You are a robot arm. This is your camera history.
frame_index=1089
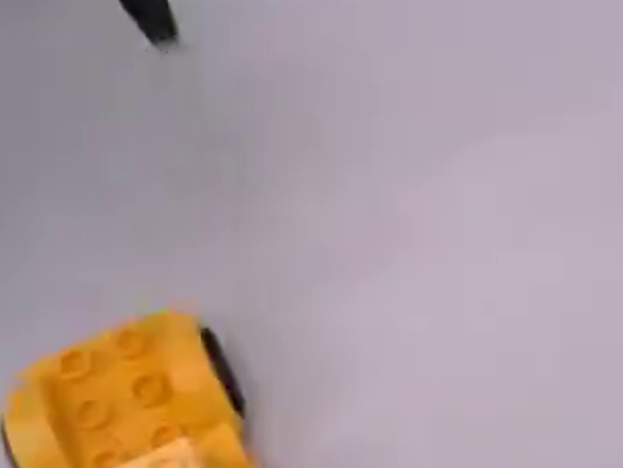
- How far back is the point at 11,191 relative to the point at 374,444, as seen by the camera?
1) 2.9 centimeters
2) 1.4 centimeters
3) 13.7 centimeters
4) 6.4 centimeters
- 4) 6.4 centimeters
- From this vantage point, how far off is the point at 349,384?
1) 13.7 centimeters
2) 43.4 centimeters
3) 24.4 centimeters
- 3) 24.4 centimeters
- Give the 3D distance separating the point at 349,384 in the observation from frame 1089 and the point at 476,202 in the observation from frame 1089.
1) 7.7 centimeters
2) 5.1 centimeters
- 1) 7.7 centimeters
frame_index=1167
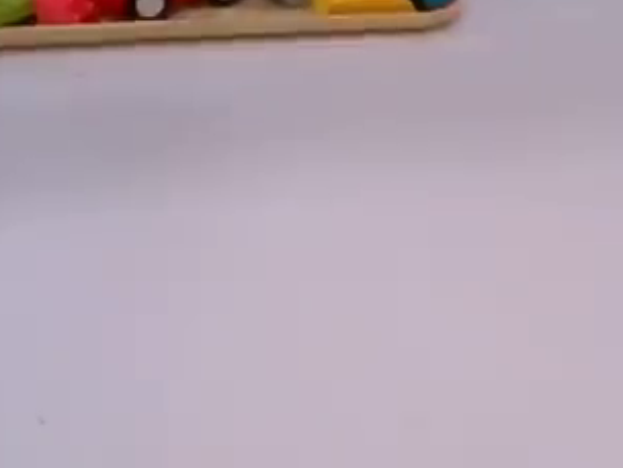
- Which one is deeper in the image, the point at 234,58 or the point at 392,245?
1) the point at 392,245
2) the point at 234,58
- 2) the point at 234,58
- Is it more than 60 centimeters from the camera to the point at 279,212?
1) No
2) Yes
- 1) No
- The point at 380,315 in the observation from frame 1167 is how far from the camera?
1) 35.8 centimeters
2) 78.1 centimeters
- 1) 35.8 centimeters
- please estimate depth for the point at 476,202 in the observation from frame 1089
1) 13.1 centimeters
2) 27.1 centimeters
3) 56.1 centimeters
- 2) 27.1 centimeters
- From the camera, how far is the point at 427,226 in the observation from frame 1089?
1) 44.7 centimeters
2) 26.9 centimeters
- 2) 26.9 centimeters
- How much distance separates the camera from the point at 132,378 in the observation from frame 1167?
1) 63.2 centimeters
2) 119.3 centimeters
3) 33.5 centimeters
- 3) 33.5 centimeters
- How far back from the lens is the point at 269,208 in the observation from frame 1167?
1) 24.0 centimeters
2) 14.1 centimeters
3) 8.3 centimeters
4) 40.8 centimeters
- 4) 40.8 centimeters
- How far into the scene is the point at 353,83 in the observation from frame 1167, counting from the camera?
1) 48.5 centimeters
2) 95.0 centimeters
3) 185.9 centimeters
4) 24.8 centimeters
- 1) 48.5 centimeters
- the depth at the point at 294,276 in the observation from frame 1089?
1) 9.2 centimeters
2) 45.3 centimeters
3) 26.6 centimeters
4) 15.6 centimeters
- 3) 26.6 centimeters
